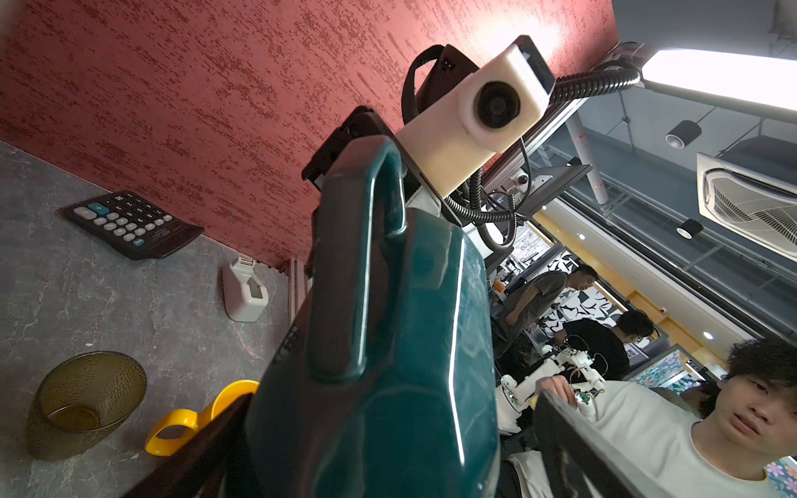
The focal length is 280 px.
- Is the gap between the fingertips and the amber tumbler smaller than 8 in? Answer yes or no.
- no
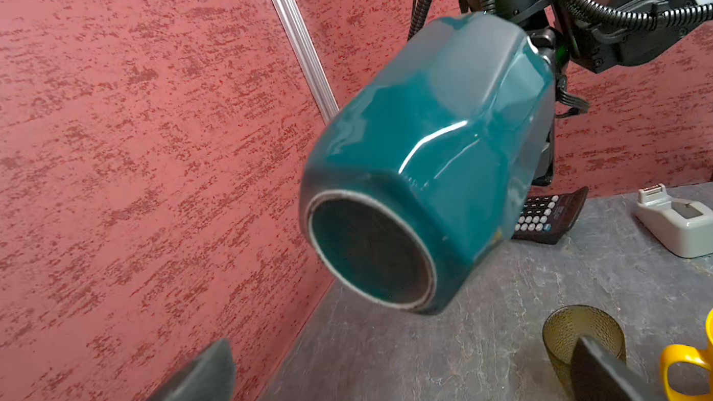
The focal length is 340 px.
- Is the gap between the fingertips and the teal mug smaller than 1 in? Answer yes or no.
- no
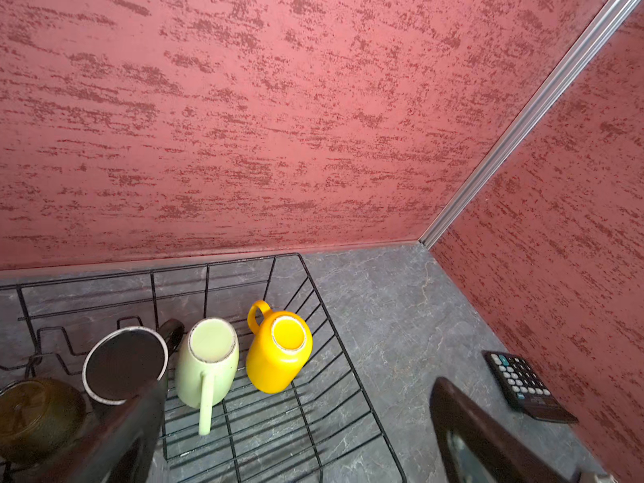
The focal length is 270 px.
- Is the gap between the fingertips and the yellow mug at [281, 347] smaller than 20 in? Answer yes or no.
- yes
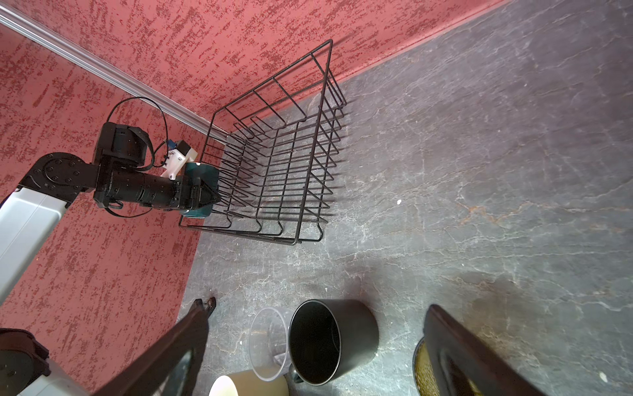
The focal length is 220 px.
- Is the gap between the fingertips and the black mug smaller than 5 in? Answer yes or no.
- no
